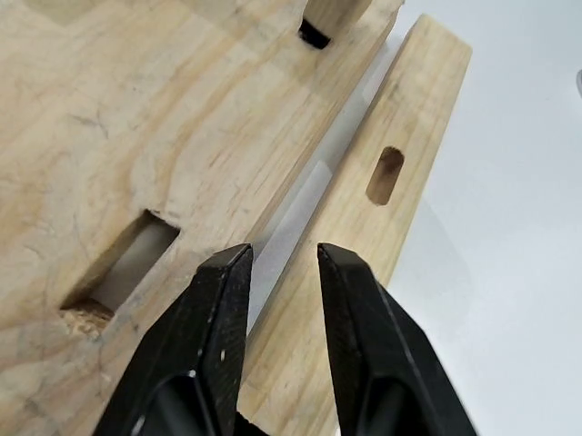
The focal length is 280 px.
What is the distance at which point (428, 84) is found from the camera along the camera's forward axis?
0.472 feet

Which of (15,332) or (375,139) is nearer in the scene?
(15,332)

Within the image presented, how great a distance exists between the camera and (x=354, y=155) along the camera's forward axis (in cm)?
12.3

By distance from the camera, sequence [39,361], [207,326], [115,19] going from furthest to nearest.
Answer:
[115,19] → [39,361] → [207,326]

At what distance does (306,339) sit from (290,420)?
0.025m

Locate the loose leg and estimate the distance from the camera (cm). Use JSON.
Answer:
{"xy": [392, 182], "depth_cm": 12.8}

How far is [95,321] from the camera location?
9.1cm

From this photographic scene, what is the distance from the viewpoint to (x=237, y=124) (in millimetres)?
122

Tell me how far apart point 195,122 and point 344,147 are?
0.074 meters

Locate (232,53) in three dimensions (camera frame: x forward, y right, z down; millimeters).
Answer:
(131, -26, -86)

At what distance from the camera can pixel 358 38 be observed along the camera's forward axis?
15.0cm

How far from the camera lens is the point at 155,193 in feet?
0.347

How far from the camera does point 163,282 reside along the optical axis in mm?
98

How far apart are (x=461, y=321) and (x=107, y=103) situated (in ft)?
0.595

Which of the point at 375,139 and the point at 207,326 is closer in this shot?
the point at 207,326

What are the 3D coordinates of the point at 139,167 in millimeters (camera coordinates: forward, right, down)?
(107, -57, -27)

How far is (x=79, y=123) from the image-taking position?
0.350 feet

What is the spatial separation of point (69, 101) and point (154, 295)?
8.4cm
